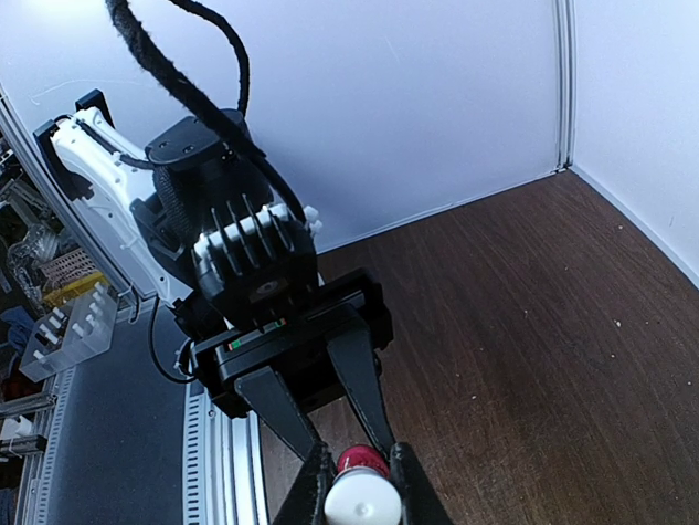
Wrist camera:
Estimate the extra distance from the camera to the surface at (319, 203) compared with the surface at (620, 287).
9.1in
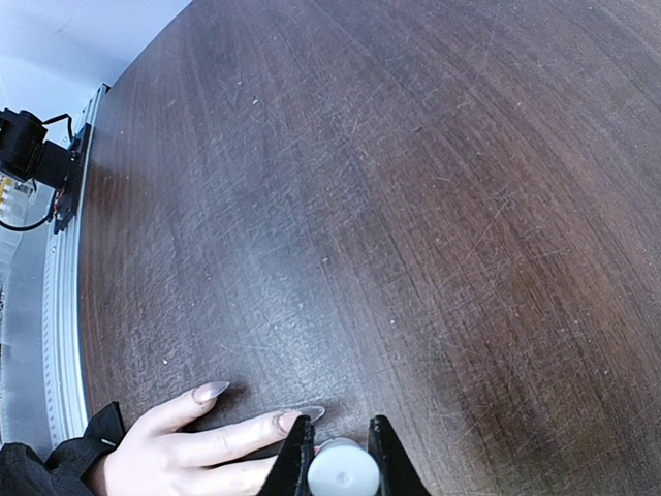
Estimate the extra distance from the camera to the surface at (256, 74) compared with the surface at (496, 342).
5.1in
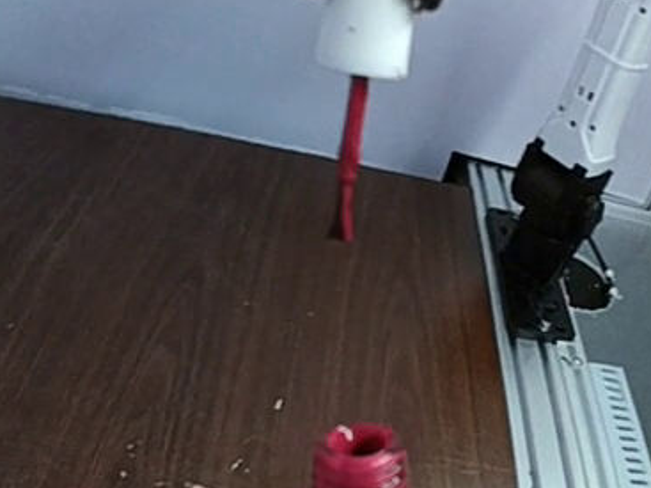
Estimate the extra distance from the camera to the surface at (327, 128) compared with the surface at (591, 94).
12.4in
